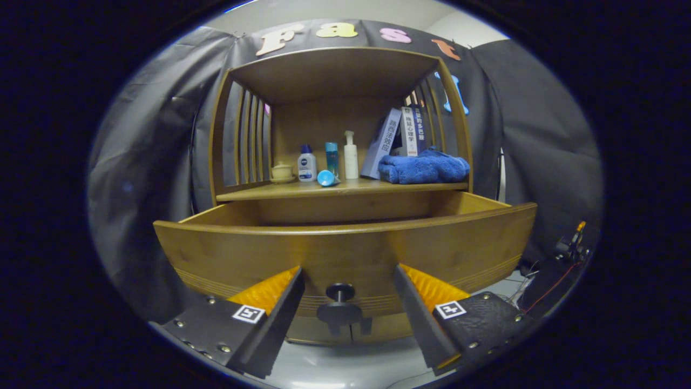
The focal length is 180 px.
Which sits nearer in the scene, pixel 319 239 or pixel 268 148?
pixel 319 239

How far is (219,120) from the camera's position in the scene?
0.276 meters

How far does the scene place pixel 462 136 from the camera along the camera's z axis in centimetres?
29.8

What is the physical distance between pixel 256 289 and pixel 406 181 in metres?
0.298

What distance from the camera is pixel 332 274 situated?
0.144 m

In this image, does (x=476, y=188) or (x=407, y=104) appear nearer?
(x=407, y=104)

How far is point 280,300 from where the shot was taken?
8.6 cm

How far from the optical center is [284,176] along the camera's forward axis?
0.544 m

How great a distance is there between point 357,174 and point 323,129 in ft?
0.792

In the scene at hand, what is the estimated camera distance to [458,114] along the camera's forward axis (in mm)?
289

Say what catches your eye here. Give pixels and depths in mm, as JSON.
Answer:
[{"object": "folded blue towel", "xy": [424, 167], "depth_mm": 304}, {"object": "cabinet", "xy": [221, 135], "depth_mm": 294}, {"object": "wooden counter", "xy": [280, 192], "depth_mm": 308}, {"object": "small blue cup", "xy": [327, 178], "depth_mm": 329}, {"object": "white pump bottle", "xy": [351, 155], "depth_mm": 581}, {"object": "drawer", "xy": [345, 250], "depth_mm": 139}]

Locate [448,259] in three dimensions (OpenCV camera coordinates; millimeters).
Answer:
(97, 65, 146)

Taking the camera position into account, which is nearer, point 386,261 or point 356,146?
point 386,261

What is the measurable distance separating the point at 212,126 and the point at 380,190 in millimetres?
388

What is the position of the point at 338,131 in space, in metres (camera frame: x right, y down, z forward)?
(-0.042, -0.307, 0.620)

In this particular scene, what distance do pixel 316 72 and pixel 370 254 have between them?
540 mm

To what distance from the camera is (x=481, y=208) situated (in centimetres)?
24.4

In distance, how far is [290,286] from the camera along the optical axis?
10.6cm
